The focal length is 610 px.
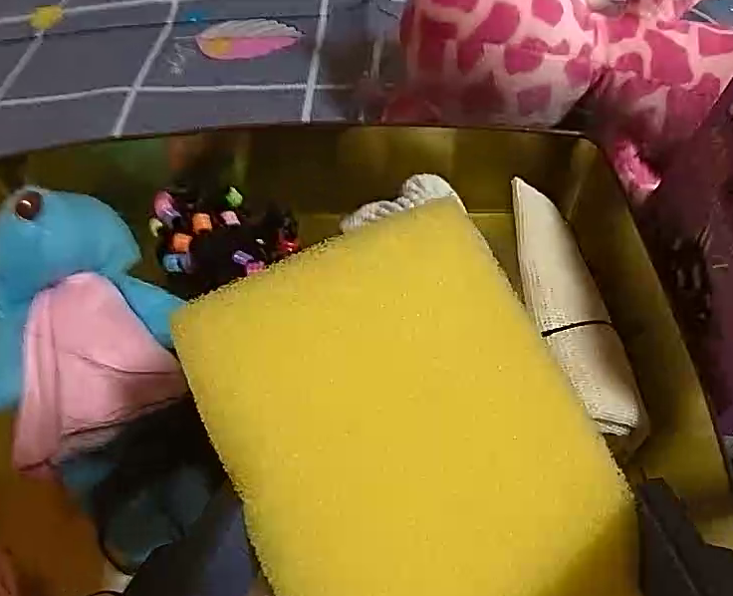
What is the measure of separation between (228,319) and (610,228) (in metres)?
0.166

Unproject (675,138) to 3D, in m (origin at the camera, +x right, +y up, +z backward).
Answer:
(0.138, 0.074, -0.246)

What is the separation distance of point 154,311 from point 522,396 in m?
0.154

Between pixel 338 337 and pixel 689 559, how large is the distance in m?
0.076

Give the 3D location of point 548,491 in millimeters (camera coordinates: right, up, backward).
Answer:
(32, -35, -103)

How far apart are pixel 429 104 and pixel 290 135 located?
74mm

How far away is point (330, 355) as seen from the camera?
120 millimetres

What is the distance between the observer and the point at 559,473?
104 mm

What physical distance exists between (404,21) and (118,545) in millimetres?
247

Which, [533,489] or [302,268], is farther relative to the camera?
[302,268]

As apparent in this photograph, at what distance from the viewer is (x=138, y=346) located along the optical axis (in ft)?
0.669

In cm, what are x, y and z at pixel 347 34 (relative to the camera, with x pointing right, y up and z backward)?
(-1.5, 16.5, -35.9)

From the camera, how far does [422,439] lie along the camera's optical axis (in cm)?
11.0

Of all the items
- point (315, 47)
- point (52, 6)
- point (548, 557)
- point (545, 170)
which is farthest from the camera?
point (52, 6)

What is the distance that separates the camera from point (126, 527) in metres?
0.167

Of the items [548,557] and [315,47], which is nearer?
[548,557]

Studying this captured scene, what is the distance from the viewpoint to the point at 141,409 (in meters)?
0.192

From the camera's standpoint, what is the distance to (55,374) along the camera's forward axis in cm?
18.2

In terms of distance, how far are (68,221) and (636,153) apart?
245 millimetres

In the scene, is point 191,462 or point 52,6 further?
point 52,6

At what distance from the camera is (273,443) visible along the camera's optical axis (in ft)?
0.364

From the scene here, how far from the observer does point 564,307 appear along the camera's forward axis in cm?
21.1

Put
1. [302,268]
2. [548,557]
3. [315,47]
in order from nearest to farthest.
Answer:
[548,557]
[302,268]
[315,47]
